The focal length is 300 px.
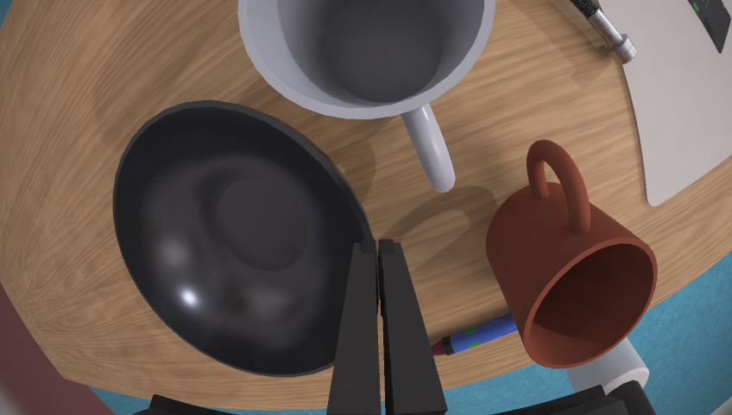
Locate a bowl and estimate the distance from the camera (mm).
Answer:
(239, 235), 203 mm

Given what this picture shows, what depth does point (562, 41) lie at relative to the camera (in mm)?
136

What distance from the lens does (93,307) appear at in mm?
290

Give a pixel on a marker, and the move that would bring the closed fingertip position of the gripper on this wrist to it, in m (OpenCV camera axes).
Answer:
(475, 335), offset (0.077, 0.080, 0.092)

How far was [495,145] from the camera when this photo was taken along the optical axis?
6.51 inches

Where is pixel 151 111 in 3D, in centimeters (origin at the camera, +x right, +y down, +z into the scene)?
(-16.2, -7.2, 18.2)

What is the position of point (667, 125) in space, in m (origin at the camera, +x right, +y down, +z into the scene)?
(0.218, -0.059, 0.136)

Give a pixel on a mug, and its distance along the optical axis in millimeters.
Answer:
[370,60], 153 millimeters

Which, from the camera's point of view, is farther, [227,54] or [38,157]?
[38,157]

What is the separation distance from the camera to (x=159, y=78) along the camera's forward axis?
0.172 m

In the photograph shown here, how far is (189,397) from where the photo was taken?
32.2 cm

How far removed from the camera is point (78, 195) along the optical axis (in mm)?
223

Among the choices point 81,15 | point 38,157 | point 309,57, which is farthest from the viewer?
point 38,157

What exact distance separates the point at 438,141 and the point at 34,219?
1.799 ft

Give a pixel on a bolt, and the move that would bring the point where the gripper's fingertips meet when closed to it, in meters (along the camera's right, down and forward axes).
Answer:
(615,41), offset (0.142, -0.111, 0.007)

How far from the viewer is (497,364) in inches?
8.89

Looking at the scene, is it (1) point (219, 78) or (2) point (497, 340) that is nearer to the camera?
(1) point (219, 78)

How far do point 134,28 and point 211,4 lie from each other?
0.079 m

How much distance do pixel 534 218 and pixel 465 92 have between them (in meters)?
0.079

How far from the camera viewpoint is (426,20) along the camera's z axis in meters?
0.142

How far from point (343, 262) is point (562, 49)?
0.618 ft
